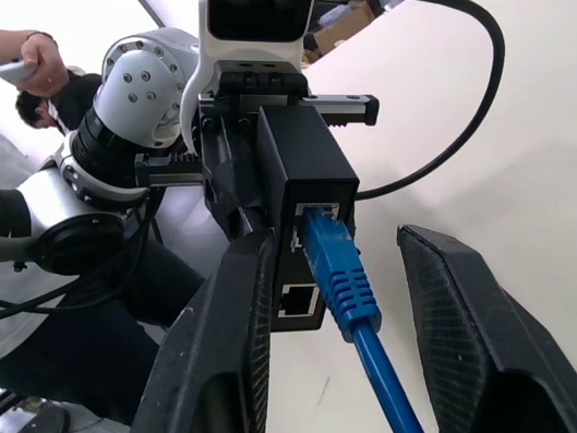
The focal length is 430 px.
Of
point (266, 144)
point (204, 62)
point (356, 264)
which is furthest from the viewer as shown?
point (204, 62)

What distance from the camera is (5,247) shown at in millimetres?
278

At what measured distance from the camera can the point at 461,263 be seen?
7.5 centimetres

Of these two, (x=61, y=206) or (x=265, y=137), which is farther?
(x=61, y=206)

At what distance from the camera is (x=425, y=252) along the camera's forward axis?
0.08m

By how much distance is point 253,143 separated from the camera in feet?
0.48

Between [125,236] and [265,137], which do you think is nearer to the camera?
[265,137]

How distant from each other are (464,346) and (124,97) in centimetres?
23.5

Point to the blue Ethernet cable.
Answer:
(346, 278)

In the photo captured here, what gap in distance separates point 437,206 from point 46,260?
0.911ft

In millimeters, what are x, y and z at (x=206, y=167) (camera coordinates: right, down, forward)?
(-28, -17, 147)

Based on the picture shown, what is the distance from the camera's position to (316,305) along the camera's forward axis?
5.64 inches

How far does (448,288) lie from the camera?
0.234 ft

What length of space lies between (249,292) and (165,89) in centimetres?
20.6

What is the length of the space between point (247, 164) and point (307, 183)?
30mm

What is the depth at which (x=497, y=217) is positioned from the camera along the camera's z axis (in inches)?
11.01

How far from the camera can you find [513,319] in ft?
0.21

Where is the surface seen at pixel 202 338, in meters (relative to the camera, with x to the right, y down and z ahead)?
(-0.012, 0.018, 0.063)
